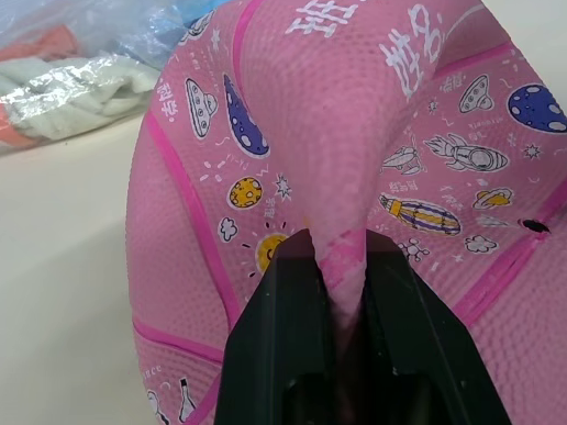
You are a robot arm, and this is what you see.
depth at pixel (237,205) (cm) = 13.0
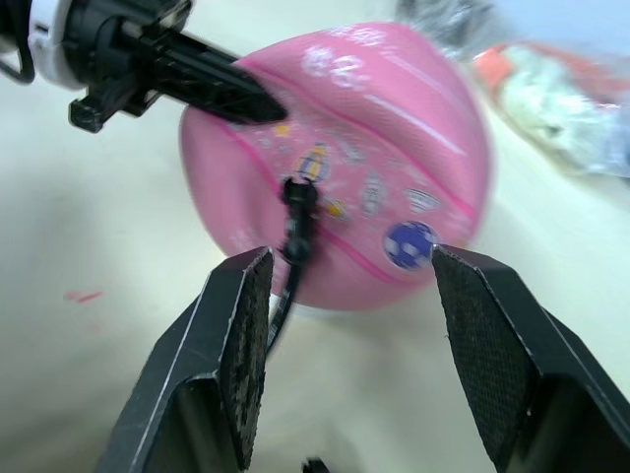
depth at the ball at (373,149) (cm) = 18.3
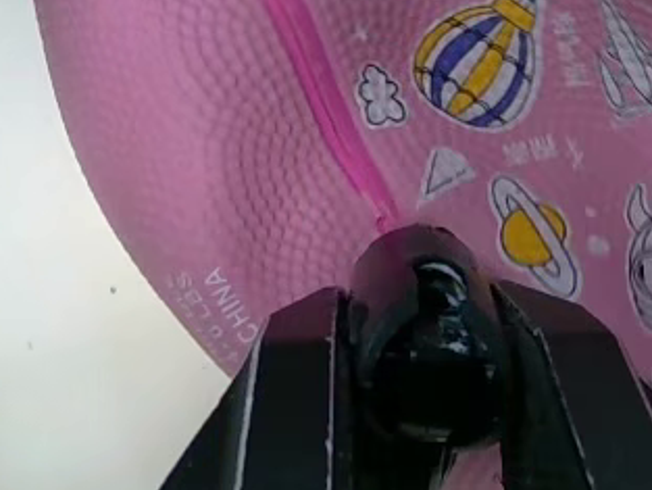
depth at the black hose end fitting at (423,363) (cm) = 8.2
